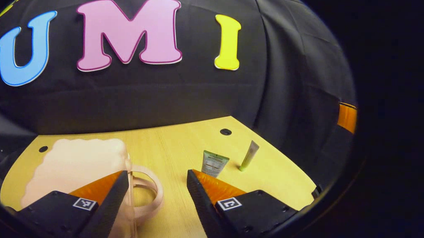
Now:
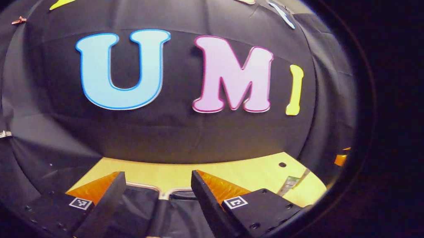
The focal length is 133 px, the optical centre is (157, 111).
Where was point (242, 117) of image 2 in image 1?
[144, 72]
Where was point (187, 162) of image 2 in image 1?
[101, 129]
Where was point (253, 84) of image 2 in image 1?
[148, 33]
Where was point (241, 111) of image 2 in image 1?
[139, 65]
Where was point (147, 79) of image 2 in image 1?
[37, 53]
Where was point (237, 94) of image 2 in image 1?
[127, 46]
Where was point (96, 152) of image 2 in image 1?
[31, 131]
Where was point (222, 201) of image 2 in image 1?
on the gripper
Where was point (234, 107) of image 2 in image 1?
[125, 60]
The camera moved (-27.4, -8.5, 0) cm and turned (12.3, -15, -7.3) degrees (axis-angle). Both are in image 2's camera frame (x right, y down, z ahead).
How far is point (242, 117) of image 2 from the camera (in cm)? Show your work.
Match in image 1: (144, 72)
Lens distortion: too large to triangulate
Depth ≈ 48.6 cm
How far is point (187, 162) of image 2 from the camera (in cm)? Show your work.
Match in image 1: (101, 129)
Lens distortion: too large to triangulate
Depth ≈ 60.4 cm
